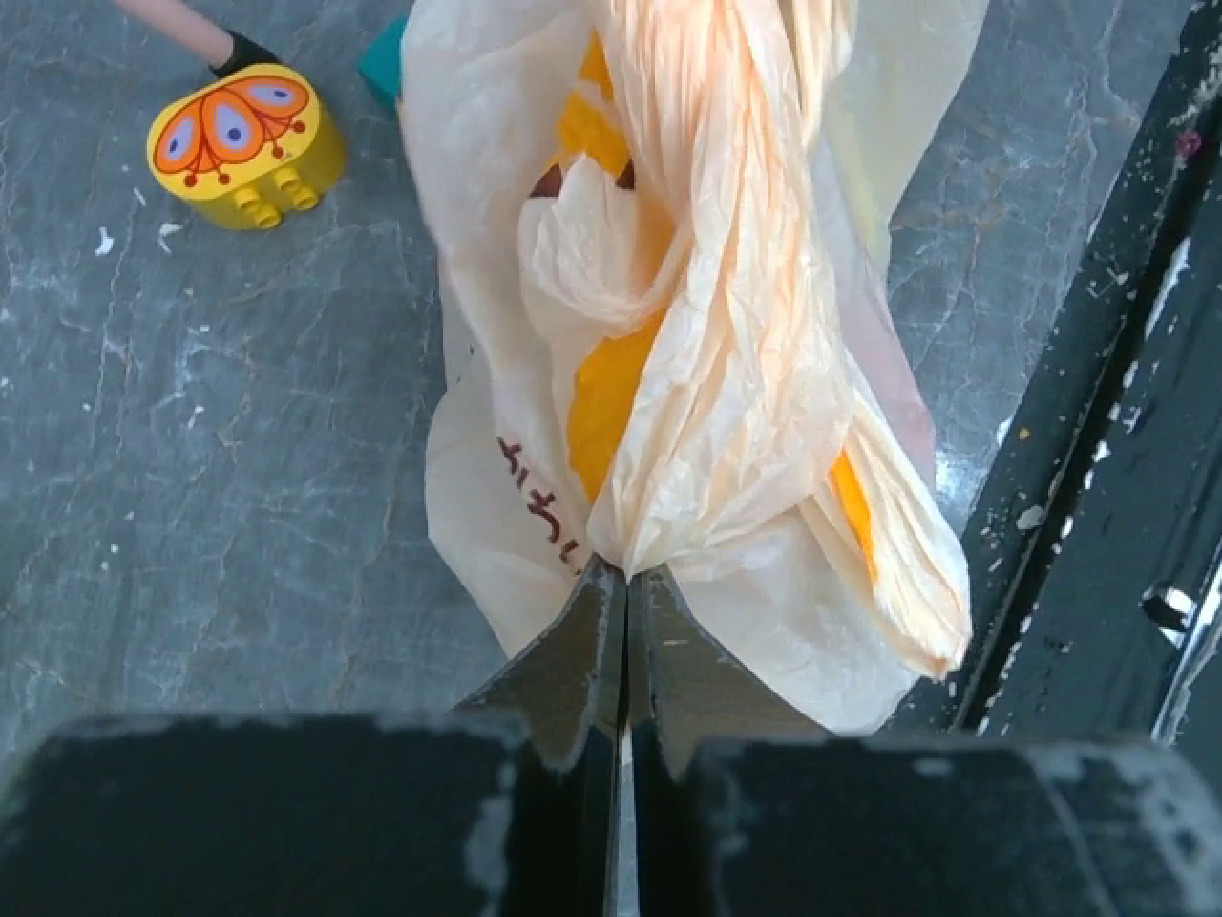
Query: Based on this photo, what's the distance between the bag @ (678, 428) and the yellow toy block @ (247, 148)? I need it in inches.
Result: It's about 9.6 inches.
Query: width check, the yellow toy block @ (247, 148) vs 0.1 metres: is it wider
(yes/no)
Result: no
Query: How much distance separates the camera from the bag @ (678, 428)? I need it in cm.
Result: It's about 12.5 centimetres away.
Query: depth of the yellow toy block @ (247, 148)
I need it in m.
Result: Estimated at 0.290 metres.
